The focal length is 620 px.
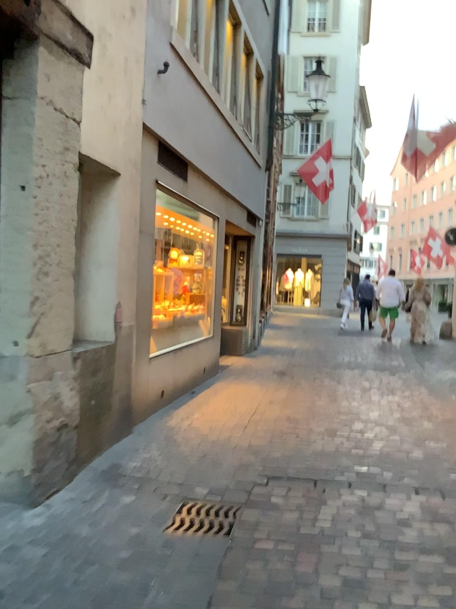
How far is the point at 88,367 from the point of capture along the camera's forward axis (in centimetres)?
418

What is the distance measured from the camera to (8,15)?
120 inches

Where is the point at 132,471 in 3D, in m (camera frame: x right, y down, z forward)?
(-0.65, 1.14, 4.22)

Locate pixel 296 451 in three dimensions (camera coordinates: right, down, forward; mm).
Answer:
(555, 1184, 4971)

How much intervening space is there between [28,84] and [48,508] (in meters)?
2.30

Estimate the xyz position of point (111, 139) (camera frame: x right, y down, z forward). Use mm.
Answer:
(-833, -1186, 4467)

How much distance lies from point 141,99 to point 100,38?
0.66m

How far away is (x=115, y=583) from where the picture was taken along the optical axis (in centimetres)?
267

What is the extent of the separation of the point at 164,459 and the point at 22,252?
195 centimetres

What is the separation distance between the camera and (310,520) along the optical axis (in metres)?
3.52

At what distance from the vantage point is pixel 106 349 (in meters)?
4.55

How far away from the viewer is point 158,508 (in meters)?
3.60

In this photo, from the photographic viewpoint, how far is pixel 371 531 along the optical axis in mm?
3371

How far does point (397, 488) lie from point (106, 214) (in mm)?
2844

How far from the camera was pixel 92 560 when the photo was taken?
286cm

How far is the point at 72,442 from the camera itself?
3.86 m

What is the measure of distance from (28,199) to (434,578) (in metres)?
2.80
